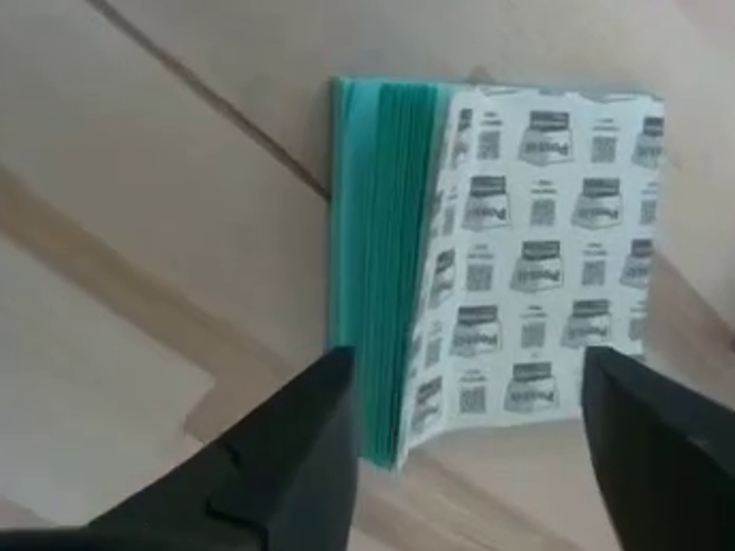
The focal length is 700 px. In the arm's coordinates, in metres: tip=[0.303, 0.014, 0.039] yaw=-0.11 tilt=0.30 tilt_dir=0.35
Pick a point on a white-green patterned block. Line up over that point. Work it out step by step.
White-green patterned block: pixel (511, 261)
Spot straight below the gripper: (432, 319)
Error right in the image: about 0.021 m
Error up in the image: about 0.007 m
Image right, in the arm's axes = (cos(yaw), sin(yaw)) = (cos(-0.11), sin(-0.11)) = (0.994, -0.110)
Image up, in the arm's axes = (-sin(yaw), cos(yaw)) = (0.110, 0.994)
Move = error right * image right + error up * image up = 0.021 * (0.994, -0.110) + 0.007 * (0.110, 0.994) = (0.022, 0.005) m
Goal = tip + move = (0.303, 0.014) + (0.022, 0.005) = (0.325, 0.019) m
Distance to move = sqrt(0.022^2 + 0.005^2) = 0.023 m
Lined up before moving (within 0.02 m)? 0.023 >= 0.02, so no
